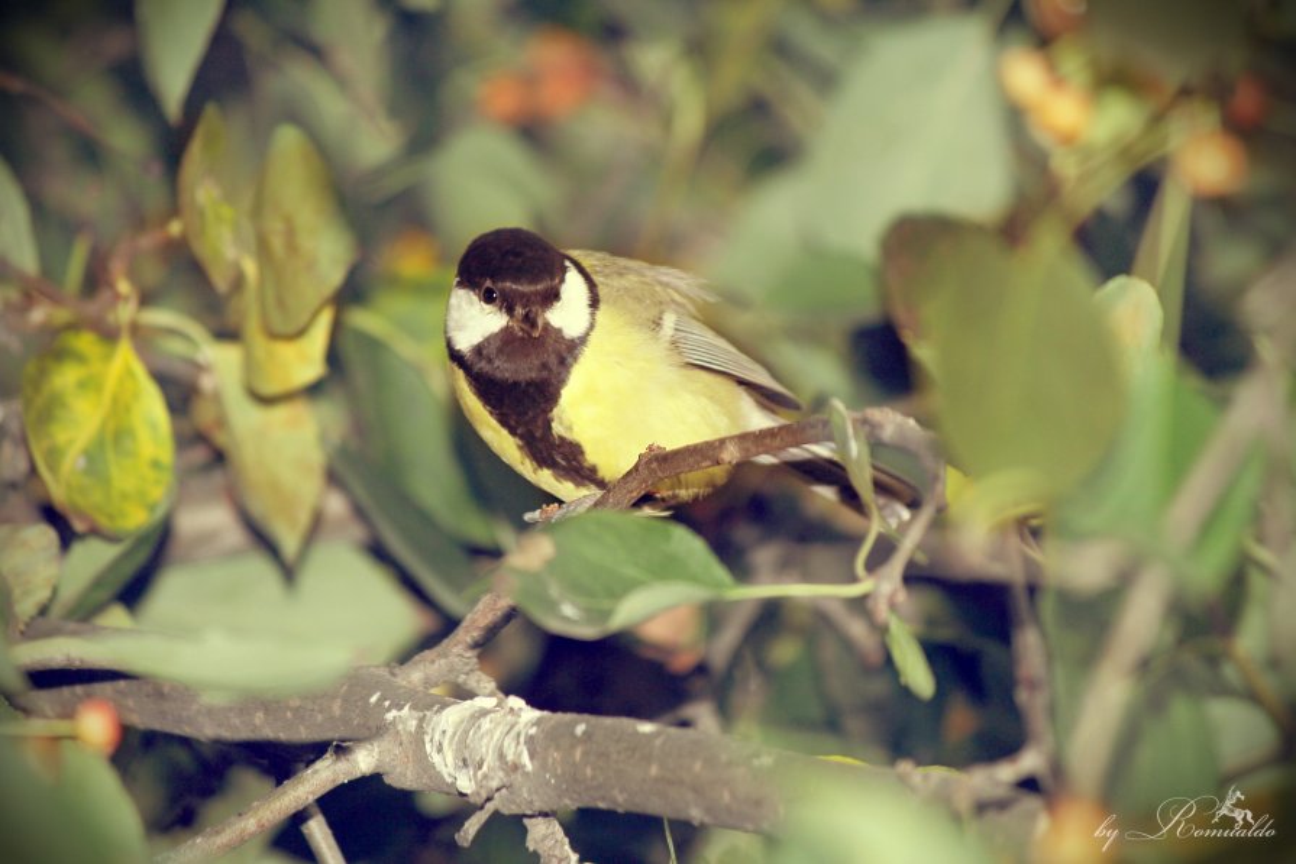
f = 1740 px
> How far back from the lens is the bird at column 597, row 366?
Around 34.1 cm
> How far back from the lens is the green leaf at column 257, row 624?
Around 33.8 cm
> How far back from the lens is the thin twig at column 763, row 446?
Around 27.5 cm
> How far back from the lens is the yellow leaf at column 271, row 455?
Around 32.4 cm
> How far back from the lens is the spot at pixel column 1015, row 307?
Around 23.5 cm
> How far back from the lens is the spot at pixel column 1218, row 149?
Around 31.8 cm
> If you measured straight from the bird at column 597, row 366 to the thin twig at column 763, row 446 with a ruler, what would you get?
Around 7.4 cm
